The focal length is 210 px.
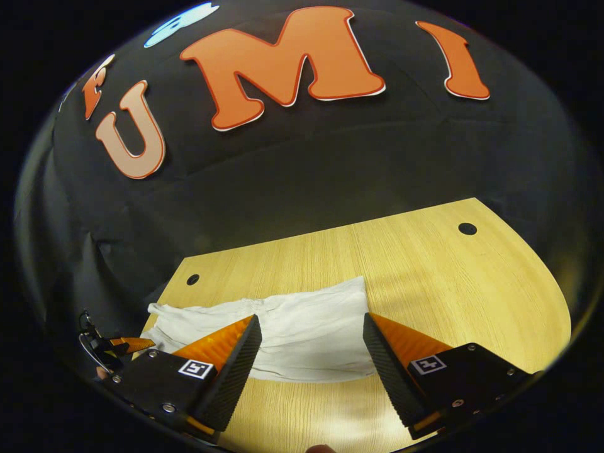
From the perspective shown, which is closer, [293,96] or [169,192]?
[293,96]

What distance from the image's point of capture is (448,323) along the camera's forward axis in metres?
0.242

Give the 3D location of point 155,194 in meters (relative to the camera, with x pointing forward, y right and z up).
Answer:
(0.483, -0.444, 0.114)

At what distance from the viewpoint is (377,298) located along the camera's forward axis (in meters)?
0.352

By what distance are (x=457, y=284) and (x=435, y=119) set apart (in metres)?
0.408

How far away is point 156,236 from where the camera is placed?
0.611m

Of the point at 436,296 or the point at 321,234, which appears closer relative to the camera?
the point at 436,296

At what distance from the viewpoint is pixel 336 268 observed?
0.459m

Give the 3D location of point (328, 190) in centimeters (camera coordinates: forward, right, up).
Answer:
(48.6, 6.4, 10.0)

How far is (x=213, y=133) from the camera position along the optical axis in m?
0.370

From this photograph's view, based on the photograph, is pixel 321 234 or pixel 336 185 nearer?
pixel 336 185

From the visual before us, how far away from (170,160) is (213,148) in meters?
0.134

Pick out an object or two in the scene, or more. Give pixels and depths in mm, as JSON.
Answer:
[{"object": "trousers", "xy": [306, 324], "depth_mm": 318}, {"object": "table", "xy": [444, 283], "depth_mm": 315}]

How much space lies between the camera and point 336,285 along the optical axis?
1.281 feet

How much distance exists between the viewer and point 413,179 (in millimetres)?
444

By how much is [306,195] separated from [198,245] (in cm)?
43.0

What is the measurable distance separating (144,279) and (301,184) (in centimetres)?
83.8

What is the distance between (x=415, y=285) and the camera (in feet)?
1.122
